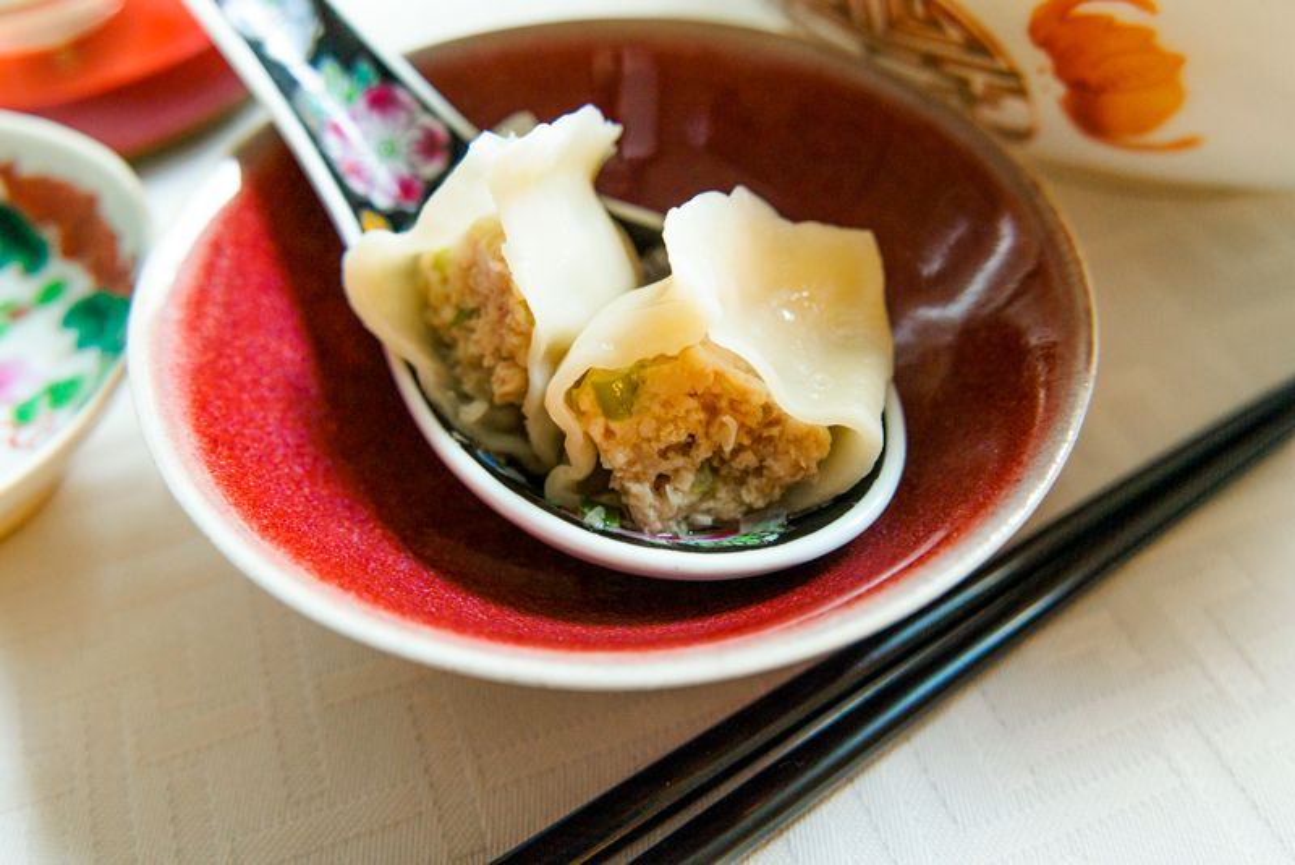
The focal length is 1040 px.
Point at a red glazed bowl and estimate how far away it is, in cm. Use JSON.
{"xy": [479, 579], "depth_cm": 12.4}
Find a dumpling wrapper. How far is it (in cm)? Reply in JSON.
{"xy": [533, 251], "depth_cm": 12.5}
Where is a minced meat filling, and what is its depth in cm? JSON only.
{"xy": [695, 438], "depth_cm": 12.1}
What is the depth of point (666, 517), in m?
0.124
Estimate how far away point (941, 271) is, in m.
0.144
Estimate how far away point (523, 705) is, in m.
0.121
